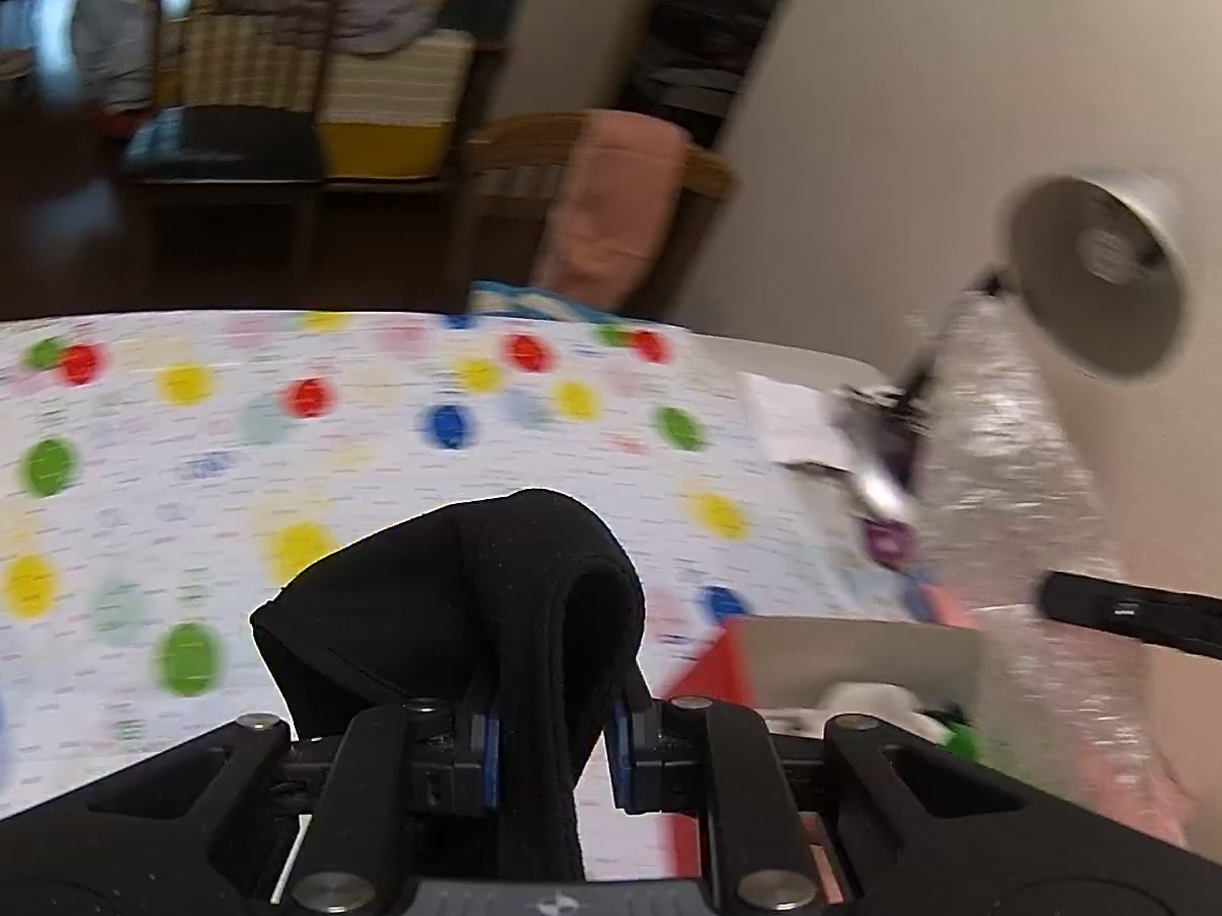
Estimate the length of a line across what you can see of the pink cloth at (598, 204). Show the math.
Physical span ≈ 17.2 cm
Endpoints: (557, 192), (668, 226)
Apparent span = √((668 − 557)² + (226 − 192)²) = 116 px
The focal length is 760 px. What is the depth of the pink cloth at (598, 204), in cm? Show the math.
Depth = focal length × physical span / apparent span = 760 × 17.2 / 116 = 112.7 cm
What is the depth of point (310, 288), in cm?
168.5
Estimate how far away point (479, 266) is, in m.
1.093
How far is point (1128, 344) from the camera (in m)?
0.367
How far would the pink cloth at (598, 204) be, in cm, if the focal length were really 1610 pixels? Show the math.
Depth = focal length × physical span / apparent span = 1610 × 17.2 / 116 = 238.7 cm
